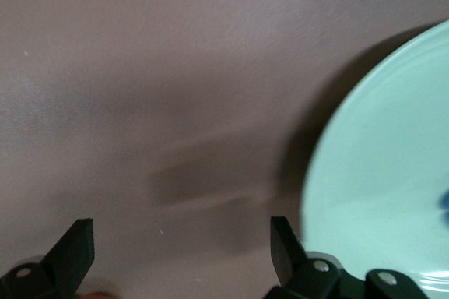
remaining TCP advance to the round pale green plastic plate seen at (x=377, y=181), in cm? Use a full sentence. The forward distance from the fingertips along the gripper's axis to the round pale green plastic plate is 0.6 cm.
Camera frame question: should the TCP go up or down to point at the round pale green plastic plate? Use a full sentence. In image space, the end effector points at the round pale green plastic plate after moving up.
Determine the left-right offset of the round pale green plastic plate from the fingertips. In cm, please. Use a full sentence. The left/right displacement of the round pale green plastic plate relative to the tool tip is 11.0 cm to the right.
